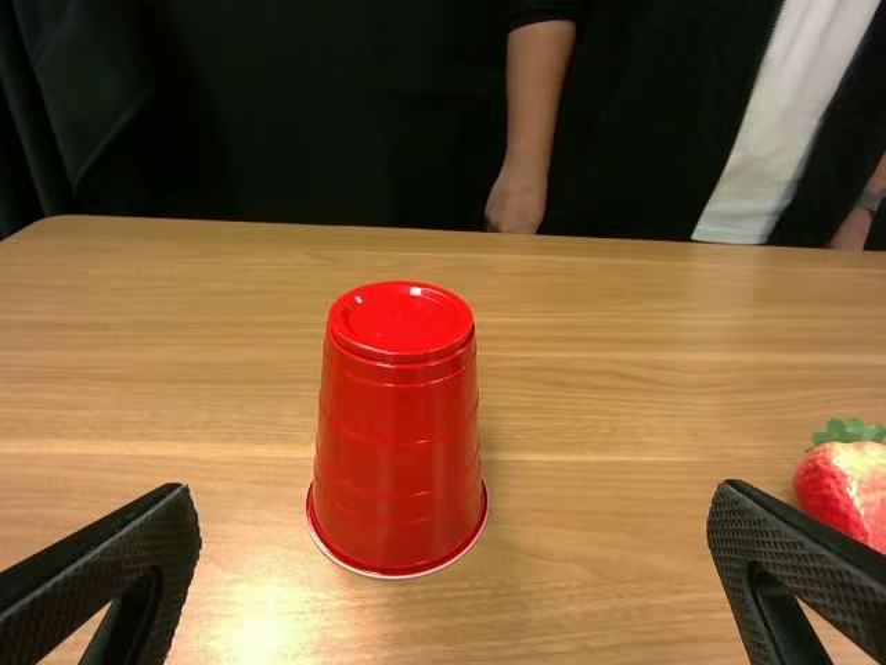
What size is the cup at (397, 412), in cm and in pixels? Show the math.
Real size ≈ 13.6 cm
Edge pixels: (397, 281), (397, 577)
Size in pixels = 577 - 281 = 296 px
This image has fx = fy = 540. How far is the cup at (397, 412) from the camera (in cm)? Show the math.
Depth = focal length × real size / size in pixels = 540 × 13.6 / 296 = 24.8 cm
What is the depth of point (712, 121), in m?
0.608
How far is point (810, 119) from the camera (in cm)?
60.8
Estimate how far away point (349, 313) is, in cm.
22.8
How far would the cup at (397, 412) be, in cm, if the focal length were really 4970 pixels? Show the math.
Depth = focal length × real size / size in pixels = 4970 × 13.6 / 296 = 228.4 cm
